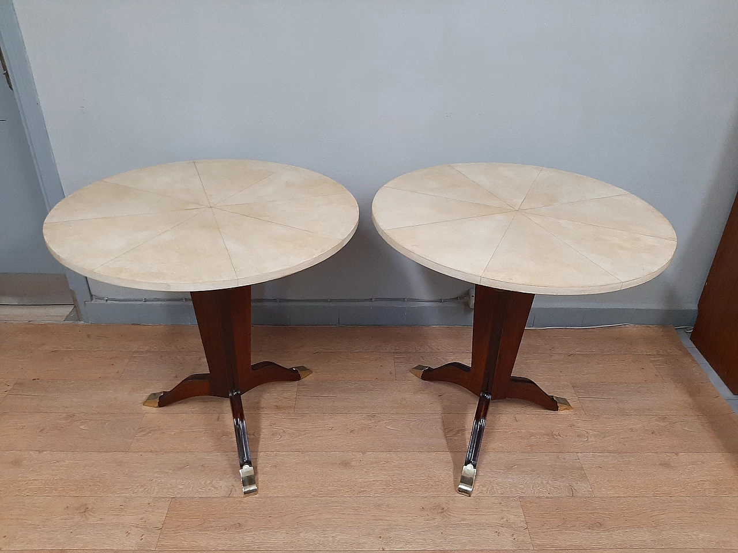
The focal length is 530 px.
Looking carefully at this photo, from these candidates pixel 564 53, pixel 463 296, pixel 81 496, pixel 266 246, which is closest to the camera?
pixel 266 246

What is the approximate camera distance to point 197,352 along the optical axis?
2.07 metres

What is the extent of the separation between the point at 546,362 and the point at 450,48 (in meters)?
1.21

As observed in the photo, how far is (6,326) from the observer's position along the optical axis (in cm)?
219

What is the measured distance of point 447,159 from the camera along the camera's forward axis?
1938mm

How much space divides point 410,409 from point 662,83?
4.67 ft

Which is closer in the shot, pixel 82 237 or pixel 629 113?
pixel 82 237

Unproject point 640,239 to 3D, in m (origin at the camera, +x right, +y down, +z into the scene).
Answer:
(0.68, -0.09, 1.32)

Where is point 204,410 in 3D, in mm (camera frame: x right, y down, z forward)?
(-561, 459, 1804)

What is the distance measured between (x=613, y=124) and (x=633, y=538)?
4.41 feet

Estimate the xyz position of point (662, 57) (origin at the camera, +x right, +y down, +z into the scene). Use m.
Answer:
(0.99, -0.74, 1.78)

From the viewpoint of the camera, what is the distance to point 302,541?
4.58 feet

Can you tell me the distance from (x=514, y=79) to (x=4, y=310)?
231 centimetres

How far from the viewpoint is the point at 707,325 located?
2109 mm

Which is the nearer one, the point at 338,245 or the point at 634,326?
the point at 338,245

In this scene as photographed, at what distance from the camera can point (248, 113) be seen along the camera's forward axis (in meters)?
1.84

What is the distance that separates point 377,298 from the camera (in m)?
2.19

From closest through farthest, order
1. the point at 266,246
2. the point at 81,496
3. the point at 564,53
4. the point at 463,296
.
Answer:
the point at 266,246 → the point at 81,496 → the point at 564,53 → the point at 463,296

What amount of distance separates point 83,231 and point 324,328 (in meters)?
1.10

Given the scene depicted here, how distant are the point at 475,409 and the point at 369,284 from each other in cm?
66

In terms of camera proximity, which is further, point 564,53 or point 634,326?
point 634,326

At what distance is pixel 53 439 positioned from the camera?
1.67 m

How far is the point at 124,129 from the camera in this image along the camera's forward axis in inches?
73.8
